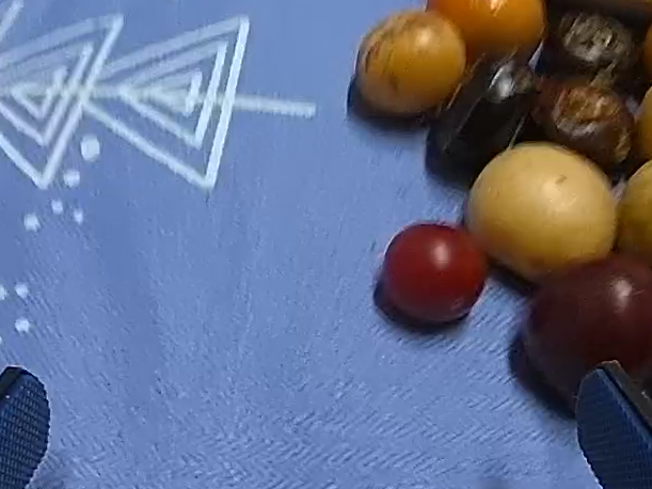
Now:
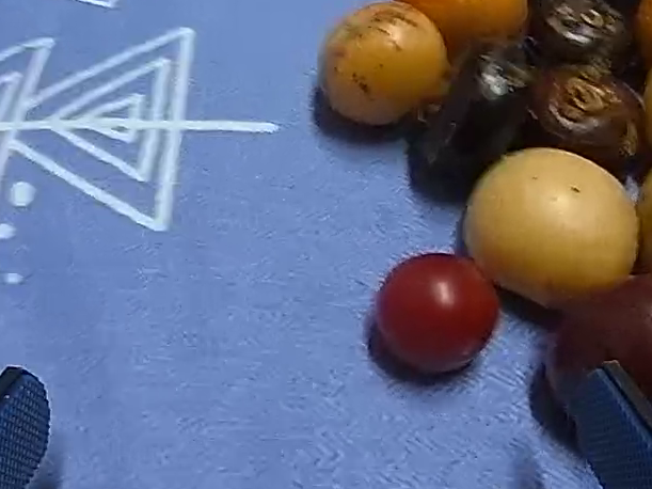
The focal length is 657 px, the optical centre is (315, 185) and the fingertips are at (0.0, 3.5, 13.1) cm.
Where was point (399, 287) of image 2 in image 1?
[404, 248]
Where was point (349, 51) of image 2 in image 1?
[382, 51]
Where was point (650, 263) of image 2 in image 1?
[625, 250]
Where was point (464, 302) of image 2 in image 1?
[457, 266]
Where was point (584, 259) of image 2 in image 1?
[565, 241]
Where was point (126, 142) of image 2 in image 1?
[184, 113]
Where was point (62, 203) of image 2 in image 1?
[124, 159]
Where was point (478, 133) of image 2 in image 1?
[485, 128]
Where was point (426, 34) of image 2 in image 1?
[449, 40]
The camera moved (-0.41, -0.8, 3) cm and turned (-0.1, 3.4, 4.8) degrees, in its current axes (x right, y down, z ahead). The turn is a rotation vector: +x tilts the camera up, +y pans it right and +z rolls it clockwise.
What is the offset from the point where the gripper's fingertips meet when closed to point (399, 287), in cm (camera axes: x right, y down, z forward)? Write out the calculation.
Match in image 1: (404, 248)
Lens distortion: small
With the camera's turn undone = (404, 248) rotated by (0.1, -3.4, -4.8) degrees = (369, 240)
Shift in y = 240 - 287 = -47 px
Pixels from centre = 240 - 185 = 55 px
Depth = (focal length * move down - pixels from centre * move ahead) / shift = (657 * (-0.8) - 55 * 3) / (-47) = (-525.6 - 165) / (-47) = -690.6 / (-47) = 14.7 cm
Right of the camera = (x - centre x) * depth / focal length = (399 - 315) * 14.7 / 657 = 1.9 cm
Down from the camera = (y - centre y) * depth / focal length = (287 - 185) * 14.7 / 657 = 2.3 cm
Offset = (right, down, depth) - fingertips = (1.9, 2.3, 14.7) - (0.0, 3.5, 13.1) = (1.9, -1.2, 1.6) cm
Would closing now pinch that exact spot? no
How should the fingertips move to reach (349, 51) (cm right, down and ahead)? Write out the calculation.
Match in image 1: (382, 51)
Lens distortion: small
With the camera's turn undone = (382, 51) rotated by (0.1, -3.4, -4.8) degrees = (331, 47)
Shift in x = 331 - 349 = -18 px
Pixels from centre = 331 - 315 = 16 px
Depth = (focal length * move right - pixels from centre * move ahead) / shift = (657 * (-0.41) - 16 * 3) / (-18) = (-269.37 - 48) / (-18) = -317.37 / (-18) = 17.6 cm
Right of the camera = (x - centre x) * depth / focal length = (349 - 315) * 17.6 / 657 = 0.9 cm
Down from the camera = (y - centre y) * depth / focal length = (51 - 185) * 17.6 / 657 = -3.6 cm
Offset = (right, down, depth) - fingertips = (0.9, -3.6, 17.6) - (0.0, 3.5, 13.1) = (0.9, -7.1, 4.5) cm
Would closing now pinch that exact spot? no
